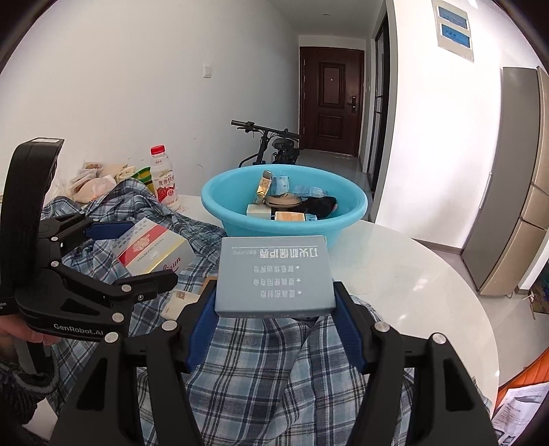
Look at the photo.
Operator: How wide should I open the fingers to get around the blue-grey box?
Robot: 6.0 cm.
